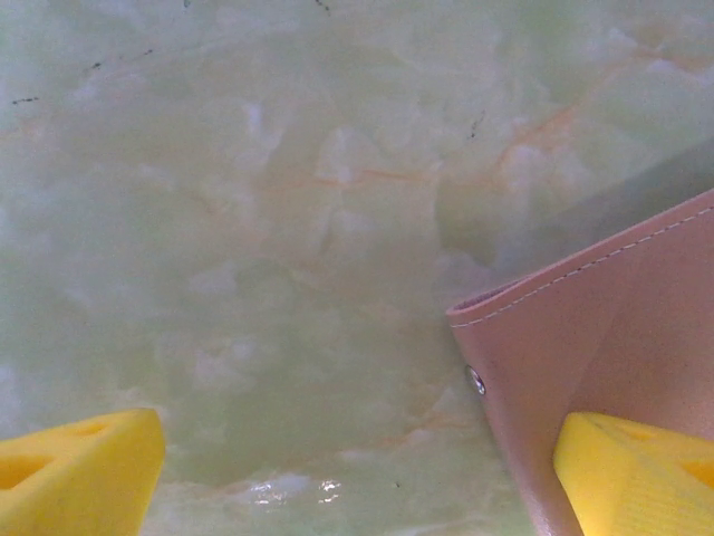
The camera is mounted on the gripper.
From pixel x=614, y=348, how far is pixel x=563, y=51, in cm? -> 6 cm.
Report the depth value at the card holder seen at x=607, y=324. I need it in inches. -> 3 in.
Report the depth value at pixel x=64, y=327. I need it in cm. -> 10 cm.
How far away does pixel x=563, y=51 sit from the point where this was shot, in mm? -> 95 mm.
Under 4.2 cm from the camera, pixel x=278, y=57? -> No.
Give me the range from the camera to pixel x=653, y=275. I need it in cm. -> 9 cm.
